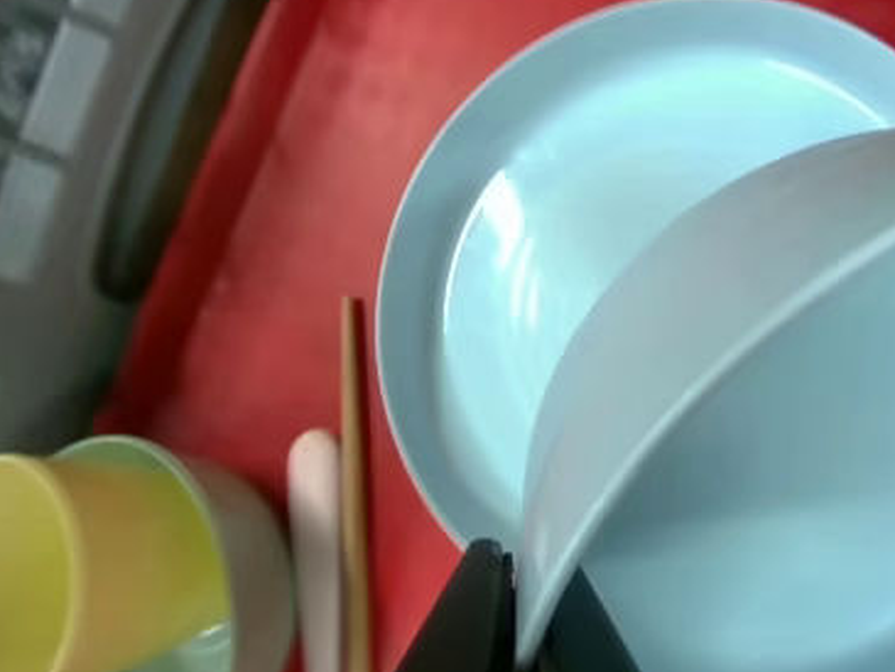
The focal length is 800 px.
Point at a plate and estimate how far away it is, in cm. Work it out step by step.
Pixel: (680, 89)
Edge pixels: (390, 416), (817, 12)
Apparent size = √((817 − 390)² + (416 − 12)²) = 588 px
Actual size ≈ 17.5 cm
Distance from the camera = focal length × actual size ÷ apparent size = 800 × 17.5 ÷ 588 = 23.8 cm
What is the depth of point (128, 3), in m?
0.299
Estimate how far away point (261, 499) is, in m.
0.288
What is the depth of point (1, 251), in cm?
29.2
